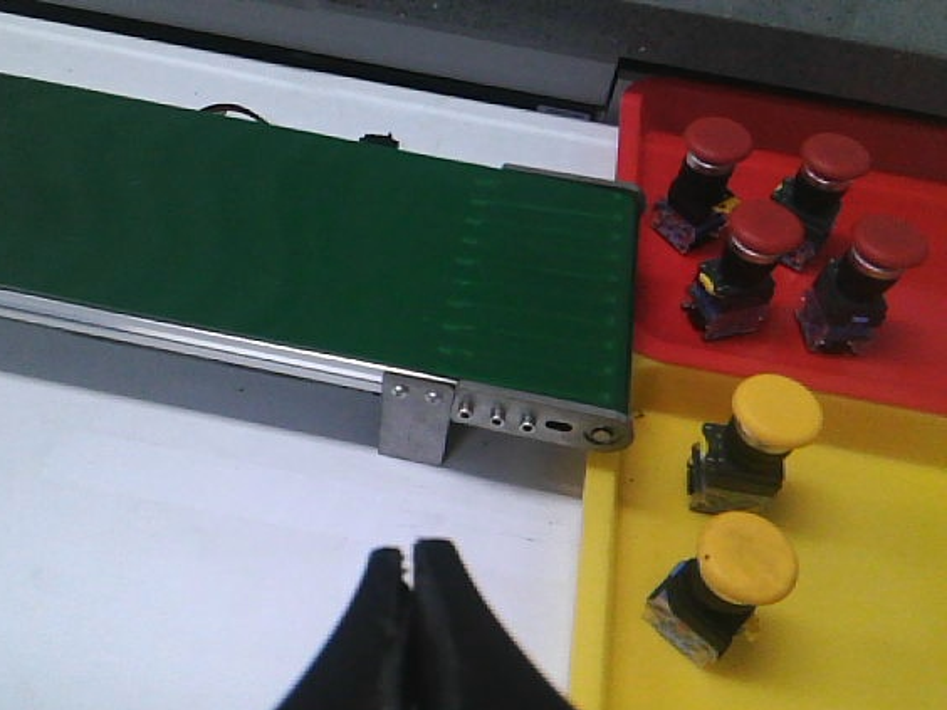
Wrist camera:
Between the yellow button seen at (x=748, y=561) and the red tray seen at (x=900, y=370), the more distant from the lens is the red tray.
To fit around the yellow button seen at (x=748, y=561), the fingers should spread 0.04 m.
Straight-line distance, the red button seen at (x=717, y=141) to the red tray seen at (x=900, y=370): 0.17 m.
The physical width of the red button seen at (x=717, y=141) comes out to 0.04 m.
